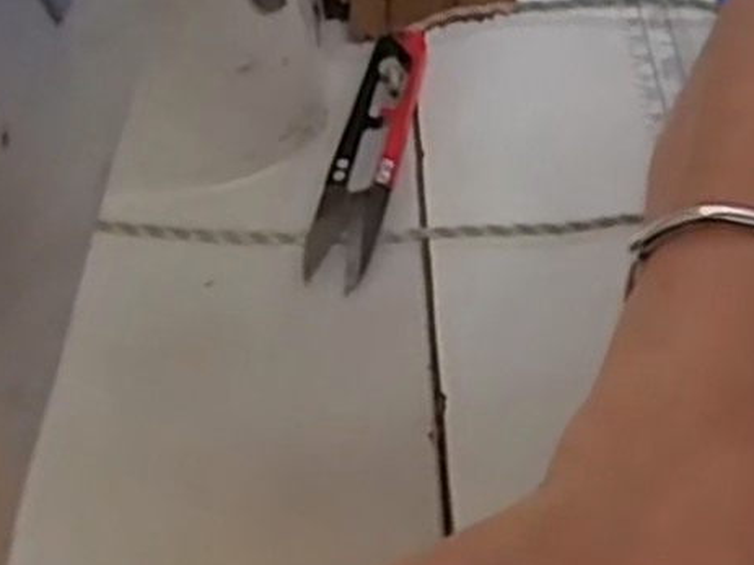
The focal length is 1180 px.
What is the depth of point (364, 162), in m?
0.369
